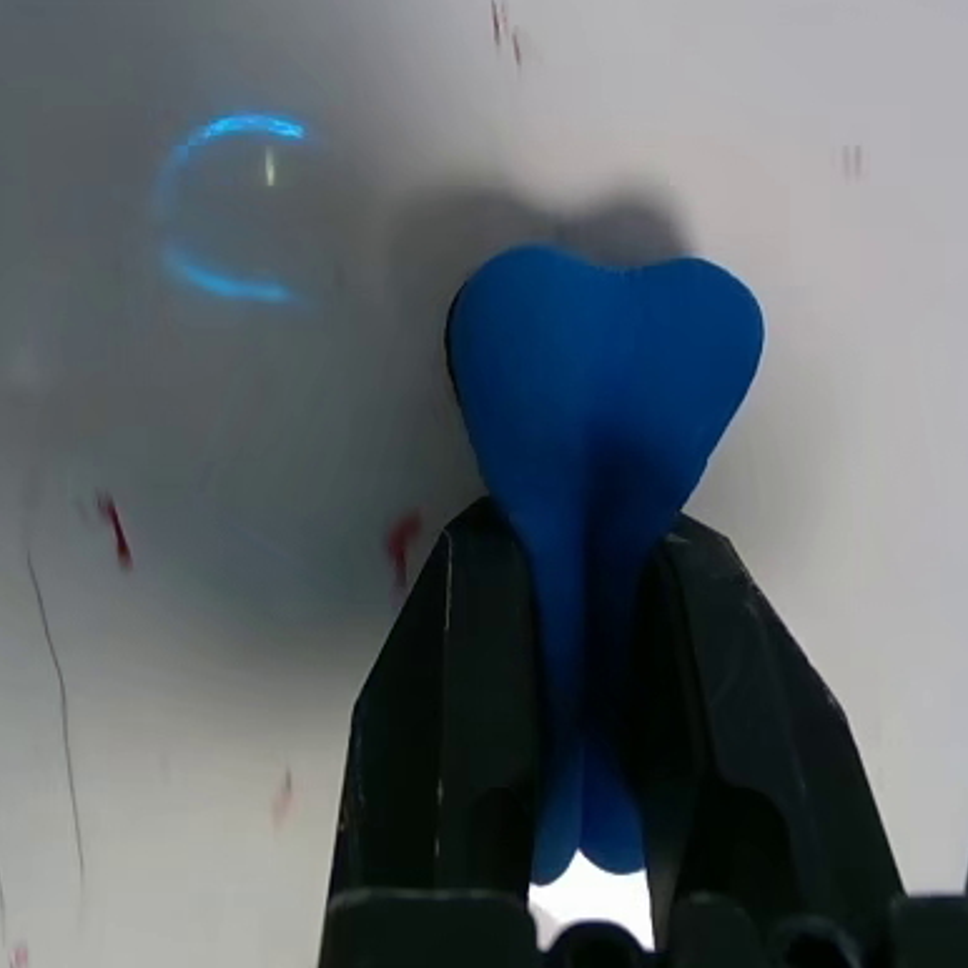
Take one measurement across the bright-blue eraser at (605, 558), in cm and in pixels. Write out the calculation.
Real size: about 6.9 cm
Endpoints: (605, 267), (605, 866)
Apparent size = 866 - 267 = 599 px
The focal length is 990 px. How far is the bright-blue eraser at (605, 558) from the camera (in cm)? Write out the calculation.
Distance from the camera = focal length * real size / apparent size = 990 * 6.9 / 599 = 11.4 cm
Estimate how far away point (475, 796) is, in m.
0.076
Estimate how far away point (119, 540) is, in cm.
11.7
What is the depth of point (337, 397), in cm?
12.5
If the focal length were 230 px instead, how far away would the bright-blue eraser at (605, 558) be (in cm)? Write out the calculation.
Distance from the camera = focal length * real size / apparent size = 230 * 6.9 / 599 = 2.6 cm
